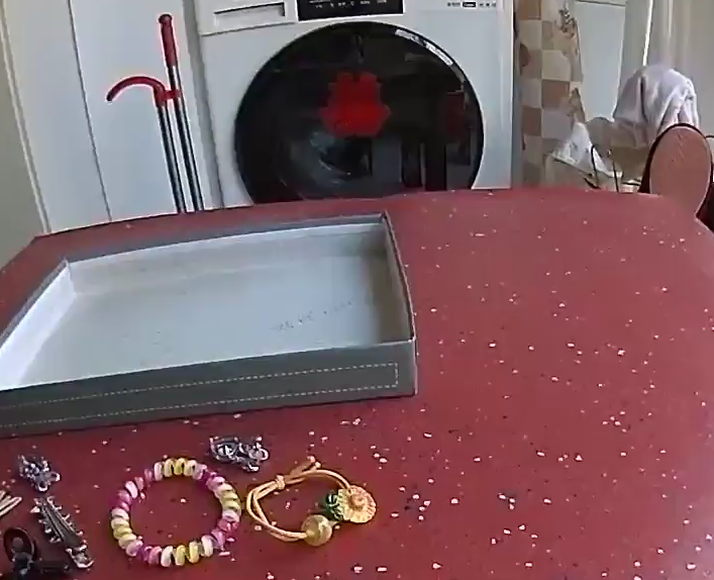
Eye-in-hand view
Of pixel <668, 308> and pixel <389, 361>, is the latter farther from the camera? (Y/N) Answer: N.
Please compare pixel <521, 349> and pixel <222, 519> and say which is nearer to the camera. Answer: Pixel <222, 519>.
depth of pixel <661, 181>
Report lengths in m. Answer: 0.826 m.
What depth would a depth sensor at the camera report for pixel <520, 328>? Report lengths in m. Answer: 0.410 m.
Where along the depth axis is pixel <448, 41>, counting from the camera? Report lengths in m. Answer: 1.153 m.
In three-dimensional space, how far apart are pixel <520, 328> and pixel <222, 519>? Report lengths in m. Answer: 0.238 m.
